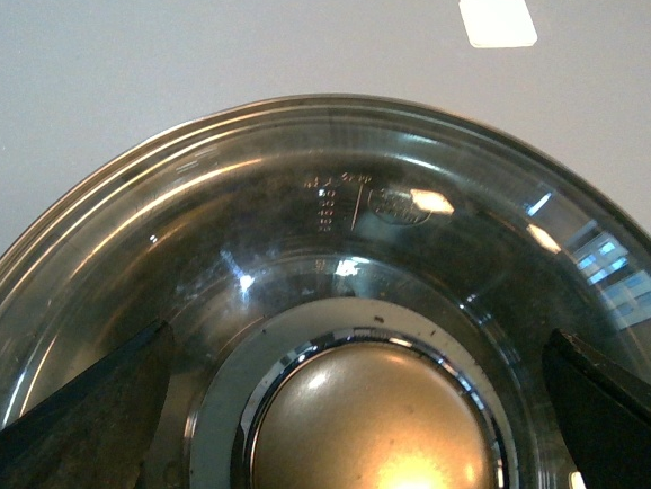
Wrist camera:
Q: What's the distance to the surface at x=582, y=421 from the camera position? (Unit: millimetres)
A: 87 mm
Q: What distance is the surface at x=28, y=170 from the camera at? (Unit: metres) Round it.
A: 0.30 m
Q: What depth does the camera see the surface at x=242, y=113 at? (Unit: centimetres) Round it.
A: 17 cm
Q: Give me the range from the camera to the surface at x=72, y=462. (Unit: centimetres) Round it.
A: 7 cm
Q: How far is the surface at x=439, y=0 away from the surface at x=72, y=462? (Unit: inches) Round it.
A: 17 in
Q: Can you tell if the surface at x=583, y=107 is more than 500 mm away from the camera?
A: no
